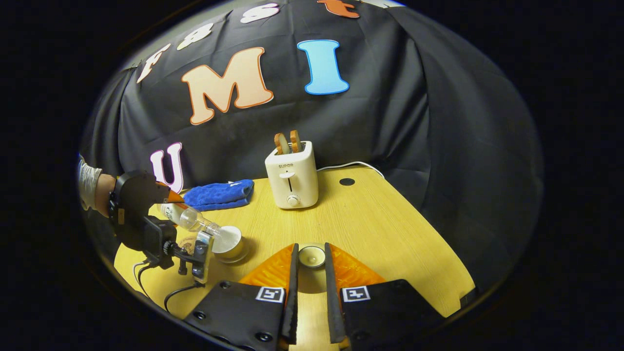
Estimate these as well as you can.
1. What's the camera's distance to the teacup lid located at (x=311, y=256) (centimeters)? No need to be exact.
13 cm
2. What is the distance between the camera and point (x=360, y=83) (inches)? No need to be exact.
18 in
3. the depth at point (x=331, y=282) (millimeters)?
80 mm
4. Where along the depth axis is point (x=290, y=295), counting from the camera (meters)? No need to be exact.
0.07 m
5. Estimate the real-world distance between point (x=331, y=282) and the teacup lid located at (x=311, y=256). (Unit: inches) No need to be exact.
2 in
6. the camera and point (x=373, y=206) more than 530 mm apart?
no
